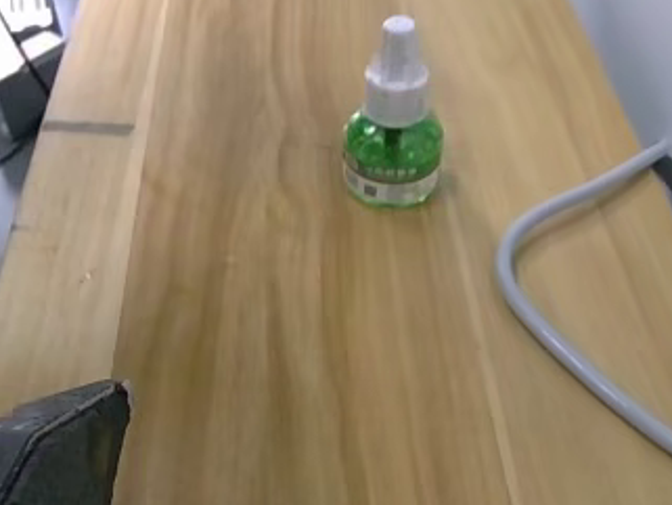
> Jaw opening for the white cap at (396, 74) in inches? A rough figure will do.
1
